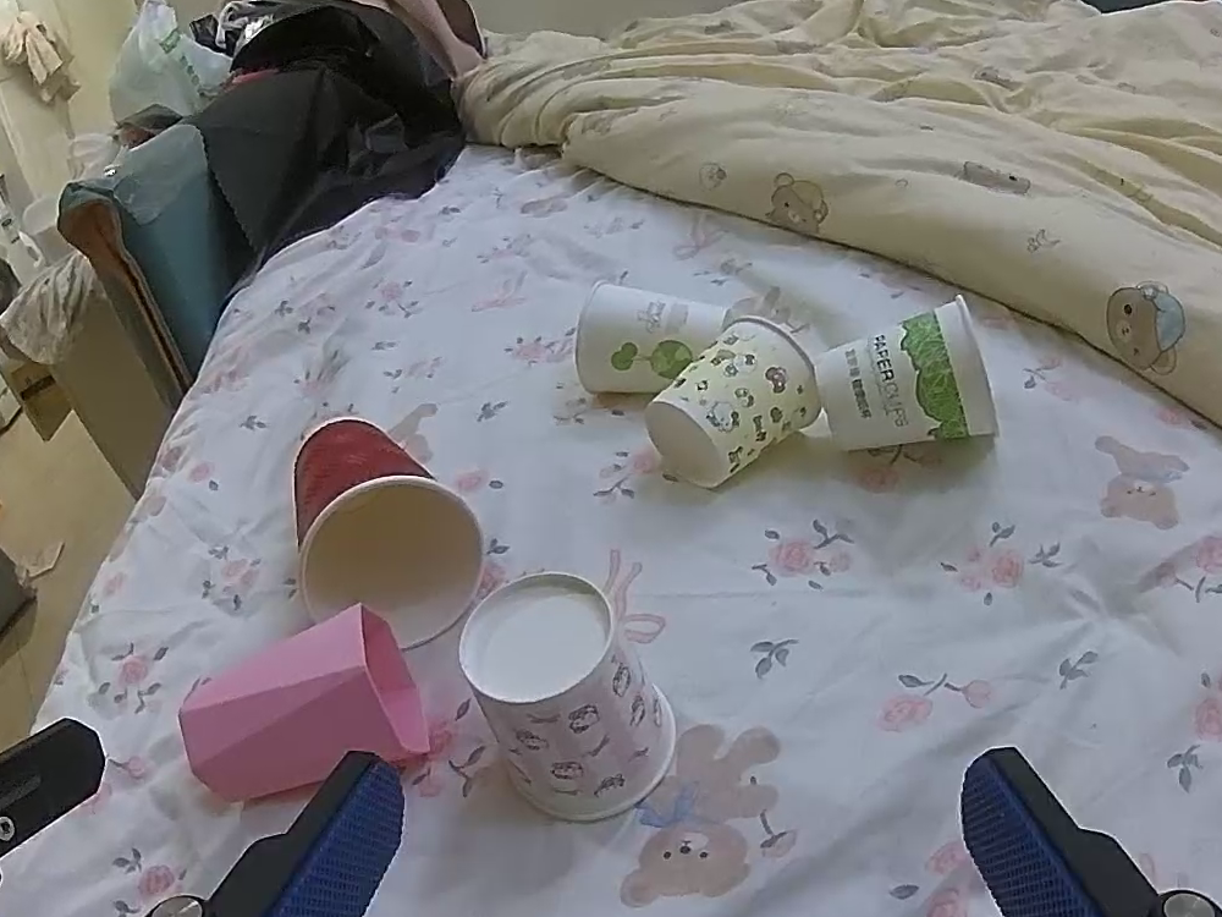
Query: To list the patterned paper cup at column 748, row 391 ahead of the red cup at column 341, row 452 when naming things across the image from one edge to the other, which edge, left or right, do you begin at?
Result: right
Query: If the image were flipped only top to bottom, which side of the patterned paper cup at column 748, row 391 would the red cup at column 341, row 452 be on, left or right?
Result: left
Query: Suppose the lens is sharp at the distance of the patterned paper cup at column 748, row 391. Is the white paper cup at column 585, row 734 blurry from being behind the focus or in front of the focus?
Result: in front of the focus
